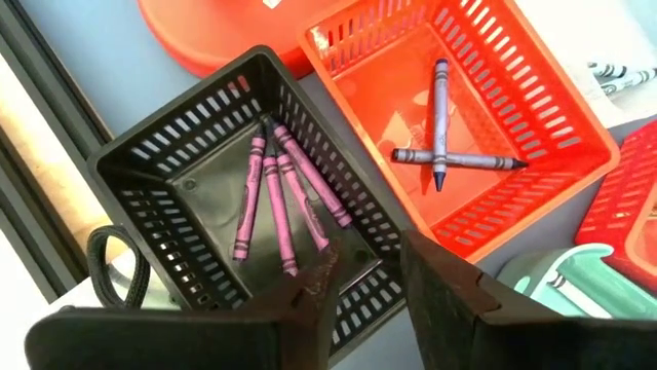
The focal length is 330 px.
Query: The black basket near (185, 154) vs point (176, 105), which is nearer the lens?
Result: It looks like point (176, 105) is nearer.
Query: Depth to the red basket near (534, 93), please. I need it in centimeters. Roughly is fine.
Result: About 20 cm from the camera.
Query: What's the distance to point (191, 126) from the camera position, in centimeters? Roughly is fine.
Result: It's 19 cm away.
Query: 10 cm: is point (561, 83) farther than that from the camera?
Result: yes
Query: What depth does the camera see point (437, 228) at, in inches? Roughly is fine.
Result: Depth: 9 in.
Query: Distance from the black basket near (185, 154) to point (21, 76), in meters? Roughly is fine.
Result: About 0.12 m, straight-line.
